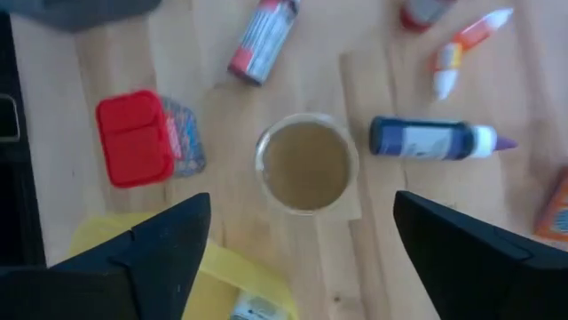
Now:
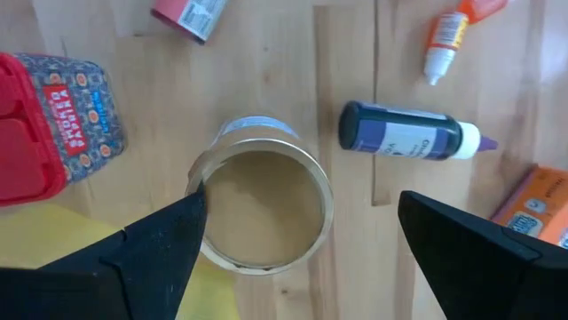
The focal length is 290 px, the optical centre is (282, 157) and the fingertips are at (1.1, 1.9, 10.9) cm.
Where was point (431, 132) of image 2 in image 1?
[445, 134]
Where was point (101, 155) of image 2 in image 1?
[190, 167]
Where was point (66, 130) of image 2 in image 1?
[173, 143]
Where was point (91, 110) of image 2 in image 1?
[186, 136]
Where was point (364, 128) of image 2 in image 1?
[387, 134]
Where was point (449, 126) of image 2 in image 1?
[461, 129]
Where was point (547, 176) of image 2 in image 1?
out of view
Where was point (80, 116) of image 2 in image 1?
[180, 138]
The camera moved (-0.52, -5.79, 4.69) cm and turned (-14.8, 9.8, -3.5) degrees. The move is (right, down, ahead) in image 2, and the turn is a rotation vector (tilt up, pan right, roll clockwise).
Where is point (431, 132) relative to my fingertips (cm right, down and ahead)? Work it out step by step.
In image 1: (445, 134)
Lens distortion: small
Without the rotation = (445, 134) rotated by (14.8, -9.8, 3.5) degrees = (394, 69)
Parallax in y = 69 − 132 = -63 px
Pixels from centre = 69 − 157 = -88 px
Depth = (focal length × move down − pixels from centre × move ahead) ÷ parallax = (290 × (-5.79) − (-88) × 4.69) ÷ (-63) = (-1679.1 − (-412.72)) ÷ (-63) = -1266.38 ÷ (-63) = 20.1 cm
Right of the camera = (x − centre x) × depth ÷ focal length = (431 − 282) × 20.1 ÷ 290 = 10.3 cm
Down from the camera = (y − centre y) × depth ÷ focal length = (132 − 157) × 20.1 ÷ 290 = -1.7 cm
Offset = (right, down, depth) − fingertips = (10.3, -1.7, 20.1) − (1.1, 1.9, 10.9) = (9.2, -3.6, 9.2) cm
Is that point where the fingertips would close? no
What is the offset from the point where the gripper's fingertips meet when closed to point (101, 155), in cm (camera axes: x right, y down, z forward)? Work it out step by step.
In image 1: (190, 167)
Lens distortion: small
Without the rotation = (190, 167) rotated by (14.8, -9.8, 3.5) degrees = (130, 81)
Parallax in y = 81 − 155 = -74 px
Pixels from centre = 81 − 157 = -76 px
Depth = (focal length × move down − pixels from centre × move ahead) ÷ parallax = (290 × (-5.79) − (-76) × 4.69) ÷ (-74) = (-1679.1 − (-356.44)) ÷ (-74) = -1322.66 ÷ (-74) = 17.9 cm
Right of the camera = (x − centre x) × depth ÷ focal length = (101 − 282) × 17.9 ÷ 290 = -11.2 cm
Down from the camera = (y − centre y) × depth ÷ focal length = (155 − 157) × 17.9 ÷ 290 = -0.1 cm
Offset = (right, down, depth) − fingertips = (-11.2, -0.1, 17.9) − (1.1, 1.9, 10.9) = (-12.3, -2.0, 7.0) cm
Is that point where the fingertips would close? no
